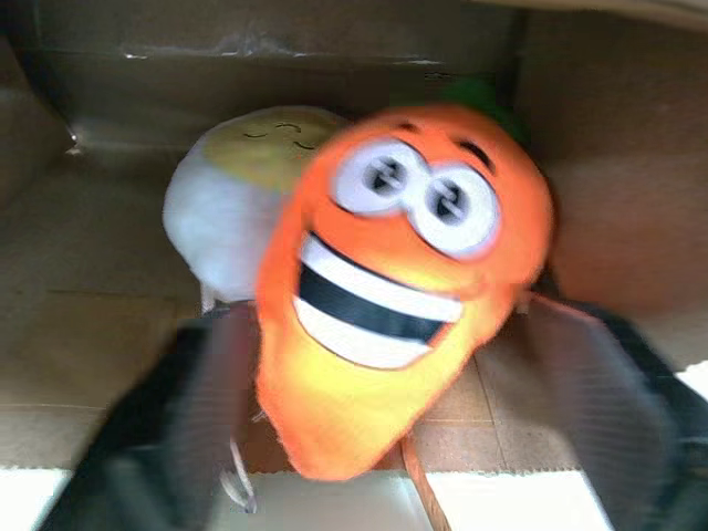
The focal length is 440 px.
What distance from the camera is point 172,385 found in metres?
0.07

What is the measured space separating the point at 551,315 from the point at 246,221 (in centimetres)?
8.2

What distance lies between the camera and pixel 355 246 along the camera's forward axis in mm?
96

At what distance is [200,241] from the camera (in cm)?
12.6

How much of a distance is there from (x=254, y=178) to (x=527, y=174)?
0.08 metres

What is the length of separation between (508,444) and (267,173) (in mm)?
103

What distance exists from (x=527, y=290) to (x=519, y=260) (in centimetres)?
1.2

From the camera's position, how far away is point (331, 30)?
0.17 metres

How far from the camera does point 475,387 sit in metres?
0.13

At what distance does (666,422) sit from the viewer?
0.199 ft

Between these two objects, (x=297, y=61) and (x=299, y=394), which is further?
(x=297, y=61)

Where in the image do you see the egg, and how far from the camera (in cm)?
[238,194], 12.9 cm

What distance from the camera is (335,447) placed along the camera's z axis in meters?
0.10

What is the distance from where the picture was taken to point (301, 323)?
9.6 centimetres

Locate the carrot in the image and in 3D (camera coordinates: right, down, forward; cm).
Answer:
(404, 278), at (1.2, 0.3, 9.4)

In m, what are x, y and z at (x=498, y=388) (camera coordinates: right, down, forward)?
(0.044, 0.036, 0.127)

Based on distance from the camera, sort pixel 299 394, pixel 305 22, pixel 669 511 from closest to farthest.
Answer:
pixel 669 511
pixel 299 394
pixel 305 22

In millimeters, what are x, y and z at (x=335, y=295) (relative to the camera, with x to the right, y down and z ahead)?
(-3, 7, 95)

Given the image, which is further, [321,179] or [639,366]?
[321,179]
